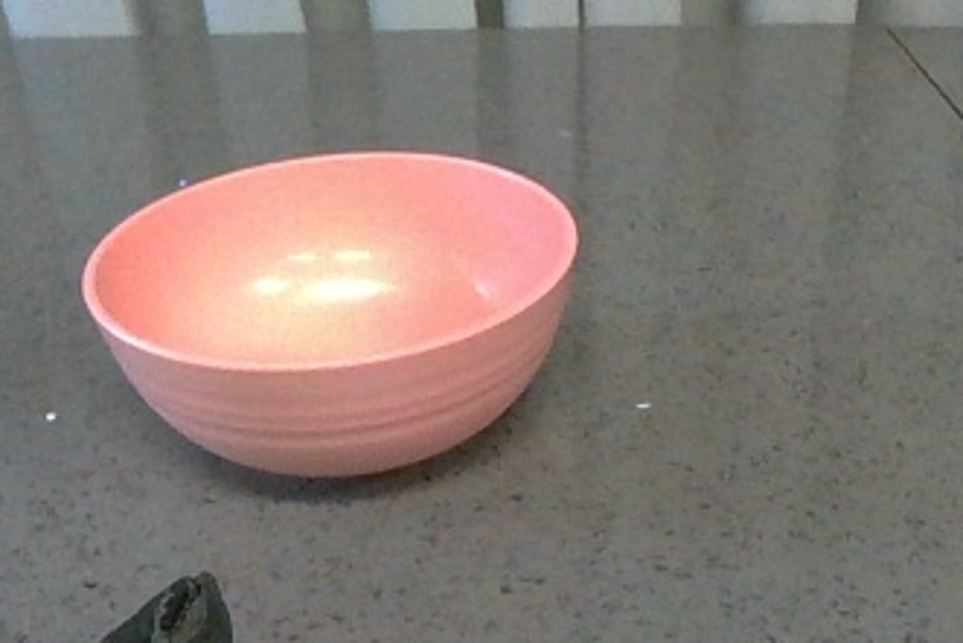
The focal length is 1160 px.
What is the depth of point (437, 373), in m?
0.281
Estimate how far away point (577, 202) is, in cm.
48.9
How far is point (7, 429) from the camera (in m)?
0.346
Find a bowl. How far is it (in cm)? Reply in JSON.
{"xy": [336, 402], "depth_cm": 27.7}
